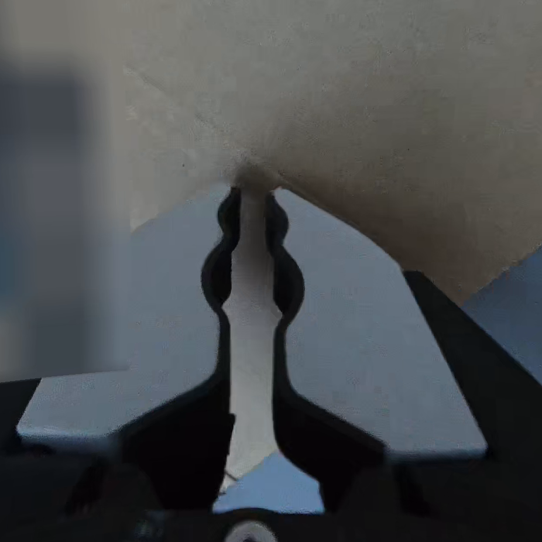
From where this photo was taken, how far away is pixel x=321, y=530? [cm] I'd estimate 5.4cm.
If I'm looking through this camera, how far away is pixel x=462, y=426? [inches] I'd say 2.7in.
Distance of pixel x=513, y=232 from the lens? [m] Pixel x=513, y=232 sits about 0.126m away.
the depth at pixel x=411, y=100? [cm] Its depth is about 11.5cm.
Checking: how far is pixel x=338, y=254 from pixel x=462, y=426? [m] It comes to 0.041m.
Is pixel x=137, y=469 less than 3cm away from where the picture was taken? no
